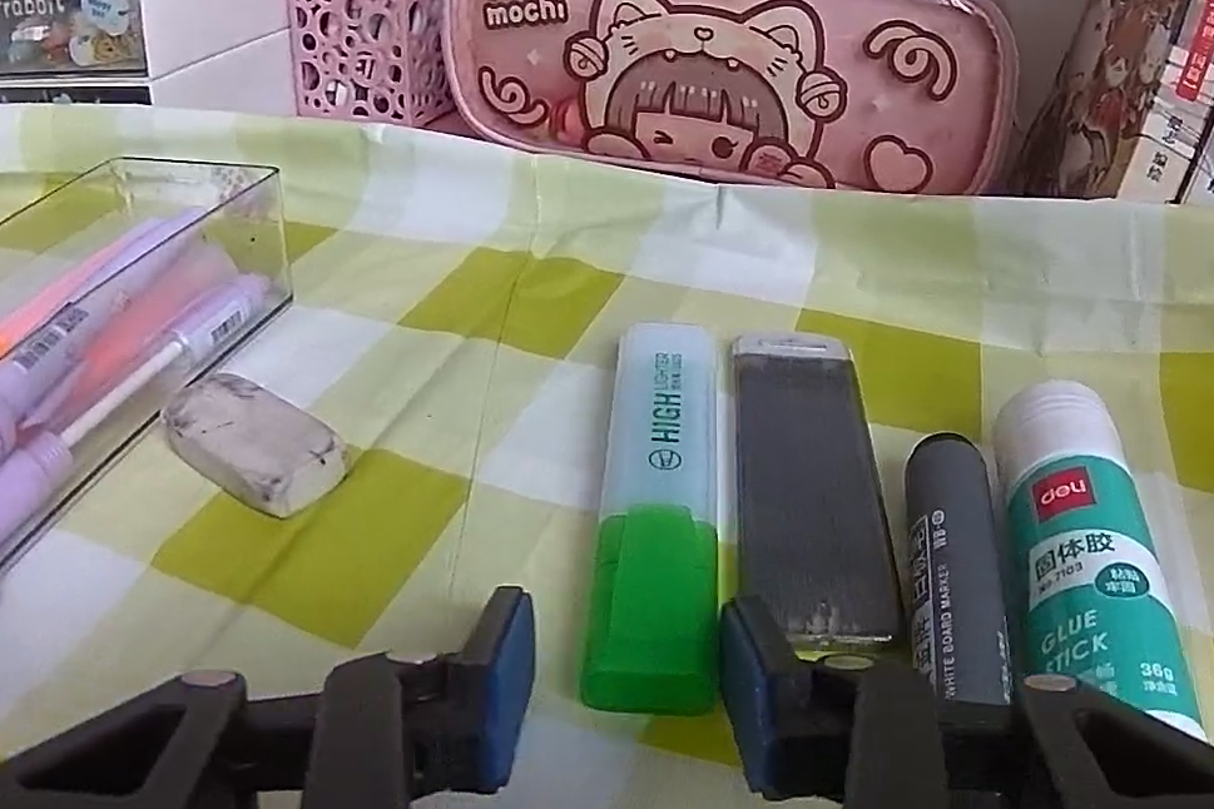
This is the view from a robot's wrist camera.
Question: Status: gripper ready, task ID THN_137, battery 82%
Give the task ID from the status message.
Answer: THN_137

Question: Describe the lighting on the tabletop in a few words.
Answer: Fairly even, soft light

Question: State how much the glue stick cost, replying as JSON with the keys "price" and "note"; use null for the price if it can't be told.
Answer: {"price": null, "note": "The photo doesn't show what the glue stick cost, so I can't tell."}

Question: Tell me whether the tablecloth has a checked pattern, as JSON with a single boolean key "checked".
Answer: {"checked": true}

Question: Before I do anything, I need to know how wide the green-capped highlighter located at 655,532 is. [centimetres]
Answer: 2.4 cm.

